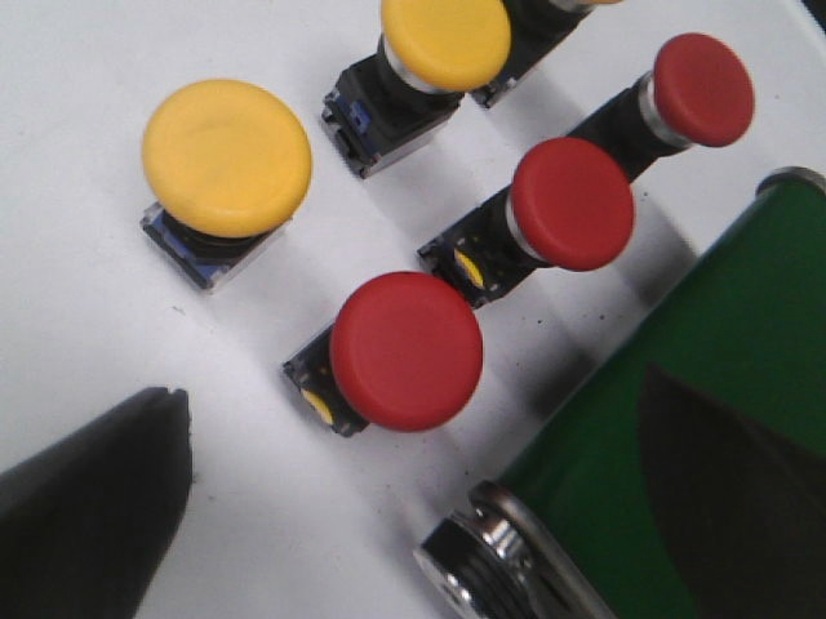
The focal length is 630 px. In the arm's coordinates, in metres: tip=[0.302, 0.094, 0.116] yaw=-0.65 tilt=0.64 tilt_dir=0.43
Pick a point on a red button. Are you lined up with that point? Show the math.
Red button: pixel (405, 341)
Spot straight below the gripper: (296, 436)
Offset right in the picture: about 0.010 m
Offset up in the picture: about 0.026 m
Picture right, in the arm's axes = (cos(yaw), sin(yaw)) = (cos(-0.65), sin(-0.65)) = (0.796, -0.605)
Picture up, in the arm's axes = (-sin(yaw), cos(yaw)) = (0.605, 0.796)
Move = offset right * picture right + offset up * picture up = 0.010 * (0.796, -0.605) + 0.026 * (0.605, 0.796) = (0.024, 0.015) m
New position = tip + move = (0.302, 0.094) + (0.024, 0.015) = (0.326, 0.109) m
Distance to move = sqrt(0.024^2 + 0.015^2) = 0.028 m
Lined up (within 0.02 m)? 0.028 >= 0.02, so no
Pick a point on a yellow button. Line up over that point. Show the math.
Yellow button: pixel (227, 160)
Spot straight below the gripper: (296, 436)
Offset right in the picture: about -0.035 m
Offset up in the picture: about 0.065 m
Picture right, in the arm's axes = (cos(yaw), sin(yaw)) = (cos(-0.65), sin(-0.65)) = (0.796, -0.605)
Picture up, in the arm's axes = (-sin(yaw), cos(yaw)) = (0.605, 0.796)
Move = offset right * picture right + offset up * picture up = -0.035 * (0.796, -0.605) + 0.065 * (0.605, 0.796) = (0.011, 0.073) m
New position = tip + move = (0.302, 0.094) + (0.011, 0.073) = (0.313, 0.167) m
Distance to move = sqrt(0.011^2 + 0.073^2) = 0.074 m
Lined up already (within 0.02 m)? 0.074 >= 0.02, so no
